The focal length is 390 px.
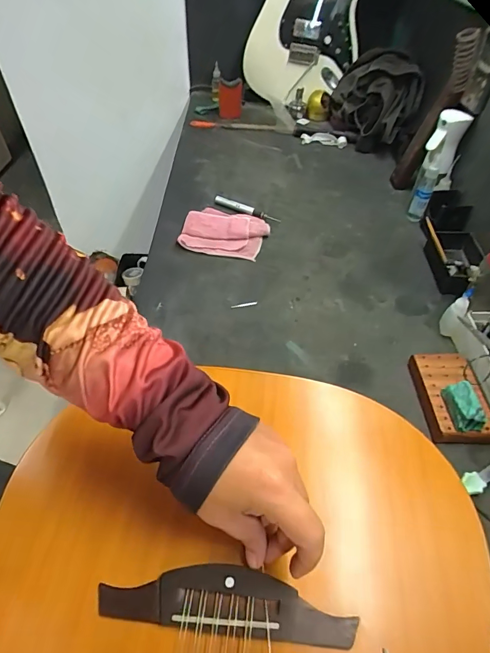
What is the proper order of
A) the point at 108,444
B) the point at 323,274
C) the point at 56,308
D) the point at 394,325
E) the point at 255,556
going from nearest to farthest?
the point at 56,308
the point at 255,556
the point at 108,444
the point at 394,325
the point at 323,274

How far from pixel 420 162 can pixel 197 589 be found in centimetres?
86.1

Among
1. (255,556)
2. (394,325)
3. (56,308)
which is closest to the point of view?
(56,308)

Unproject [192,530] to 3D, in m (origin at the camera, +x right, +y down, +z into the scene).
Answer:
(-0.042, 0.164, 0.315)

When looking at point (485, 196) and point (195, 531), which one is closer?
point (195, 531)

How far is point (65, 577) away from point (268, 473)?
7.54 inches

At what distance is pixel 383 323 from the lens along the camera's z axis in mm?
614

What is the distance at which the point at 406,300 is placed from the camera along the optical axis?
0.651 m

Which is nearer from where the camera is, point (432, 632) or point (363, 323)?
point (432, 632)

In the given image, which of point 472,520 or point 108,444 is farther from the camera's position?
point 108,444

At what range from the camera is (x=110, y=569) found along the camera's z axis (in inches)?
12.04

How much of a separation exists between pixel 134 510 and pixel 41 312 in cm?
18.4

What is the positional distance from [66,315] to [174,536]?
0.642 ft

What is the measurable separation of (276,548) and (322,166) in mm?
890

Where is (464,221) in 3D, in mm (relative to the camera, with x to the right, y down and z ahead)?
(398, -192, 698)

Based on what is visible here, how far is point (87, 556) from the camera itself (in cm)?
31.0

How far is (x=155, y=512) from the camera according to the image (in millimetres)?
327

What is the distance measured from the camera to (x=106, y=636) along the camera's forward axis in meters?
0.283

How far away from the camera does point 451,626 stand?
0.285m

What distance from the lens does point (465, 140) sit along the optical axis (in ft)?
2.309

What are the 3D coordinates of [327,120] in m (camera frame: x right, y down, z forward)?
(0.236, -0.589, 1.101)

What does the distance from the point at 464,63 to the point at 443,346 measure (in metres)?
0.497

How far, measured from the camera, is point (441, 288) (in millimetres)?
654
